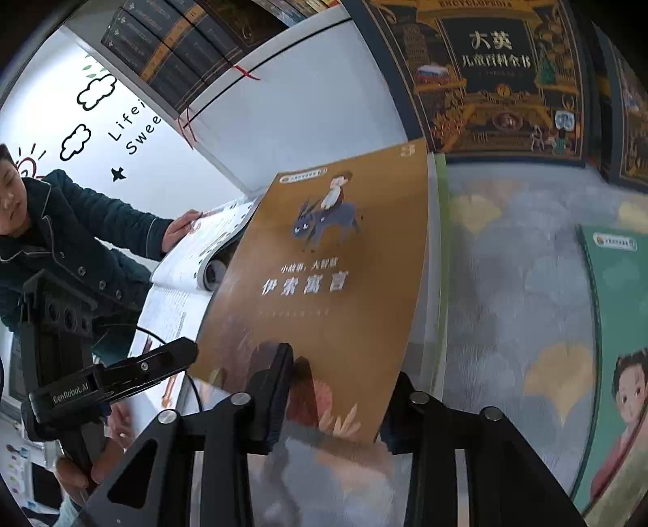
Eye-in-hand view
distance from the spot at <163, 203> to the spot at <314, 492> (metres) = 1.500
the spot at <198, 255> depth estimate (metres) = 0.316
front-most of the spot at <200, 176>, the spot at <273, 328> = spot at <273, 328>
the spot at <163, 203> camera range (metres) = 1.149
